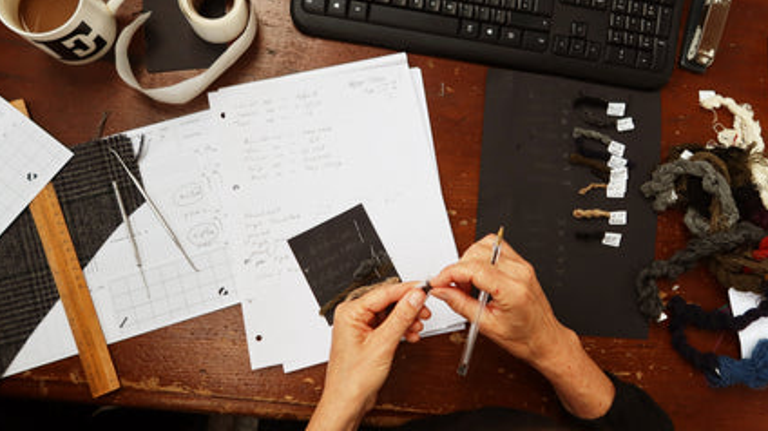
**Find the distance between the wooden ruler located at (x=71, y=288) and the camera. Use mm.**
About 619 millimeters

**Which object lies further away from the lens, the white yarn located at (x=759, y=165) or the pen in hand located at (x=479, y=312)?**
The white yarn

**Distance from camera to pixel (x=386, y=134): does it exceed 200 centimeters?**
Nope

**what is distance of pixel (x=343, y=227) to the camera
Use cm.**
About 65.6 centimeters

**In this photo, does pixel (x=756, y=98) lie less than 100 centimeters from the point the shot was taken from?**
Yep

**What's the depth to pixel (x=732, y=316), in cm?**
About 67.7 centimeters

